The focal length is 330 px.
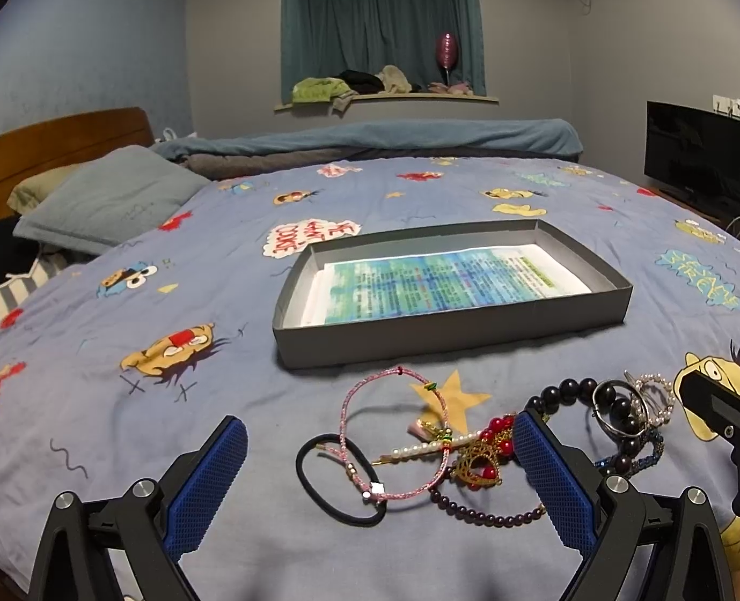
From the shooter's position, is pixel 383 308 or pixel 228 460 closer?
pixel 228 460

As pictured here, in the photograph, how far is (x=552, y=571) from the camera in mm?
103

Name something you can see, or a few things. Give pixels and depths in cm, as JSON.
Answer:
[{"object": "box", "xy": [451, 330], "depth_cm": 22.6}, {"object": "bed", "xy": [112, 400], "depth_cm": 20.2}]

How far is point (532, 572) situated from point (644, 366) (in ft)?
0.587

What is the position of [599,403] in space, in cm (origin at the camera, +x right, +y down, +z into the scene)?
(15.5, 6.7, 17.6)

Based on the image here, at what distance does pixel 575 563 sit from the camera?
0.103 m

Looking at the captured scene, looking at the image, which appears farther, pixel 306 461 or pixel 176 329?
pixel 176 329

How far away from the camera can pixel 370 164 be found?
108.3cm

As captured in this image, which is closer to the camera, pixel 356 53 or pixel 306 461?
pixel 306 461

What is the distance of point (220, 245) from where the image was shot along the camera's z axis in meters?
0.515

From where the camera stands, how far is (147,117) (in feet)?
4.620

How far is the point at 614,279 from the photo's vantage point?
24.4 cm

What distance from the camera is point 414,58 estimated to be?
7.723 feet

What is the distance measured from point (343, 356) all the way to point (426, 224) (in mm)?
327

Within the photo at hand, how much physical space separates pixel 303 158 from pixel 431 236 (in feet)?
3.157

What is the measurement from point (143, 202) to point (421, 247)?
798mm

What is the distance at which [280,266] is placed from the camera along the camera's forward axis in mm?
411

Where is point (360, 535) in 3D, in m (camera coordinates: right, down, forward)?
(-0.006, 0.121, 0.140)
